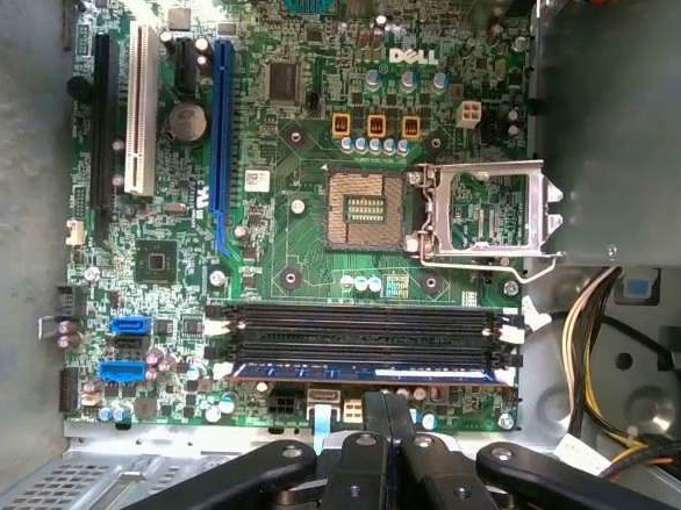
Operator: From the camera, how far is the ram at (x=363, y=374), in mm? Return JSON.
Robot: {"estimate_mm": 226}
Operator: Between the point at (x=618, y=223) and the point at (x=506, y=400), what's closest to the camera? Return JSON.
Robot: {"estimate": "point at (x=618, y=223)"}
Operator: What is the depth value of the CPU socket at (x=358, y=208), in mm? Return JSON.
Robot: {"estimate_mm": 246}
